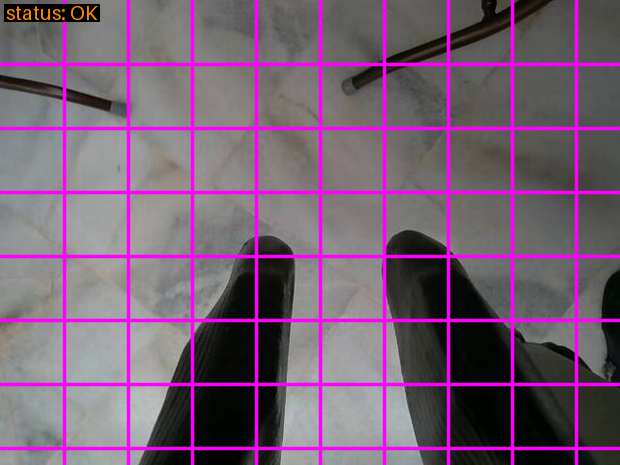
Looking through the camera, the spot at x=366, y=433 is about 0.642 meters away.
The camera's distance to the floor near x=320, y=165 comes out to 0.671 meters.
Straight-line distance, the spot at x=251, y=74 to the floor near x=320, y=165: 0.207 meters.
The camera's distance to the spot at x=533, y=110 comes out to 0.626 meters.
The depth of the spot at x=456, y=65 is 0.645 meters.
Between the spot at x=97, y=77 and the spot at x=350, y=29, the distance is 0.482 meters.
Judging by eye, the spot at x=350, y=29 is 0.675 meters from the camera.
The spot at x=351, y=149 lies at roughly 0.665 meters from the camera.
